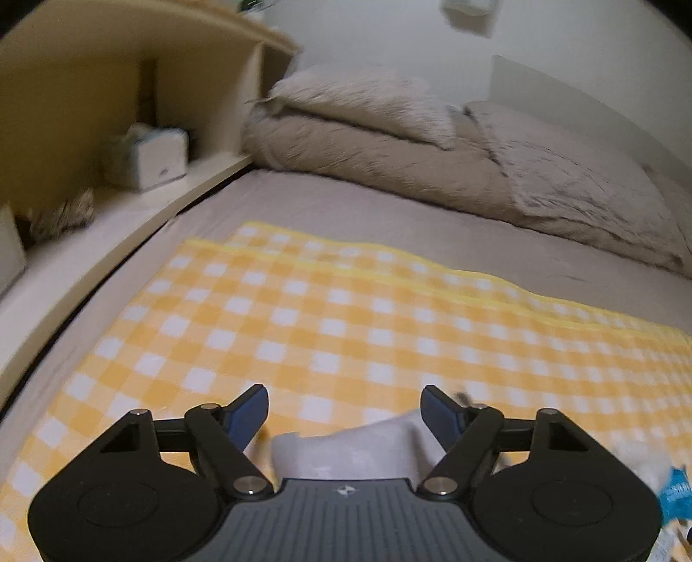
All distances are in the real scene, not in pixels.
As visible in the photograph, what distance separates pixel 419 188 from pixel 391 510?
0.58 metres

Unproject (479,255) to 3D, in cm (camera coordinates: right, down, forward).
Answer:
(19.1, -8.5, 42.7)

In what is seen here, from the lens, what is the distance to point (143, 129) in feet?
1.17

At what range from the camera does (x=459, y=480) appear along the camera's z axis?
0.201 feet

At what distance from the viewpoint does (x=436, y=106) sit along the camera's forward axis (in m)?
0.56

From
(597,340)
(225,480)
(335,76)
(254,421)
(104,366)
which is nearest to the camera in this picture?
(225,480)

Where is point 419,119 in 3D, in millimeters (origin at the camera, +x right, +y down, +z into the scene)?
(148, -392, 547)

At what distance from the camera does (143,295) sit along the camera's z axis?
0.783 ft

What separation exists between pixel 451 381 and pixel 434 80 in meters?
0.91

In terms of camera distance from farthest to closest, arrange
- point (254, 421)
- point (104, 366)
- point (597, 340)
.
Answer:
point (597, 340) → point (104, 366) → point (254, 421)

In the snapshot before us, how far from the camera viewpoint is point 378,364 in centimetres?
23.5

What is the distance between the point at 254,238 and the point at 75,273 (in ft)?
0.65

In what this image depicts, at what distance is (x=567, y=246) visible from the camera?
1.771 ft

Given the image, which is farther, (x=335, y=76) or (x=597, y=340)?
(x=335, y=76)

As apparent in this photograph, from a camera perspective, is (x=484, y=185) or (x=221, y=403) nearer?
(x=221, y=403)

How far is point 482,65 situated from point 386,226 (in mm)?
749

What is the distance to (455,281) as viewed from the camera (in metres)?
0.34

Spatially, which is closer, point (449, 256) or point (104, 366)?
point (104, 366)

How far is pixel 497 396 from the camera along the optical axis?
0.23m

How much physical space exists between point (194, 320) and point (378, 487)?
0.21m

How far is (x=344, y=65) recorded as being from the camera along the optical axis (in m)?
0.55

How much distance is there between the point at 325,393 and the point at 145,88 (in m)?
0.72

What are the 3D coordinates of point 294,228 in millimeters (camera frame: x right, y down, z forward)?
(-62, -107, 385)
